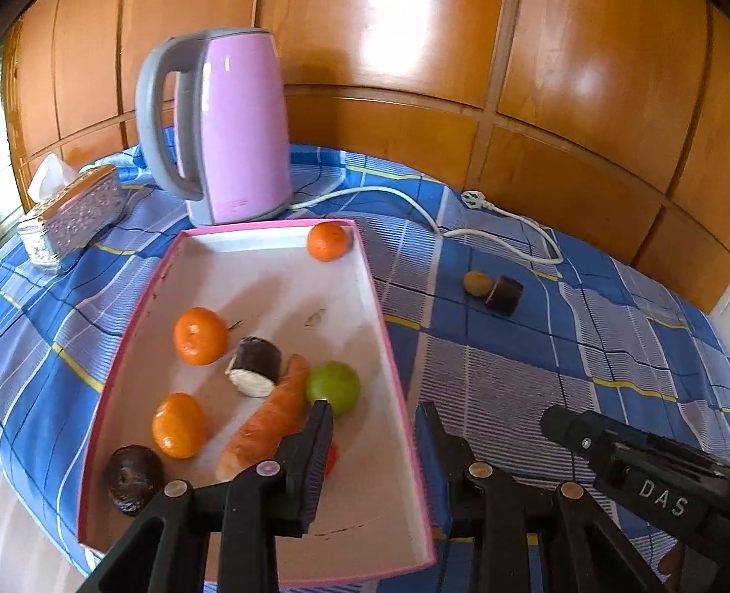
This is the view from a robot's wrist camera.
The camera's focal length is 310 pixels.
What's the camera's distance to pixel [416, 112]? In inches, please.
approx. 16.3 in

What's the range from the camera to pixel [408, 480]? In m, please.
approx. 0.138 m

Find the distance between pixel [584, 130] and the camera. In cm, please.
approx. 34.9 cm

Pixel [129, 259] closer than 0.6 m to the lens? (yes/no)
yes

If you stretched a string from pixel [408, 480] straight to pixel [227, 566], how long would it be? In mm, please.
approx. 118 mm

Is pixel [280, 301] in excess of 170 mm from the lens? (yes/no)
yes

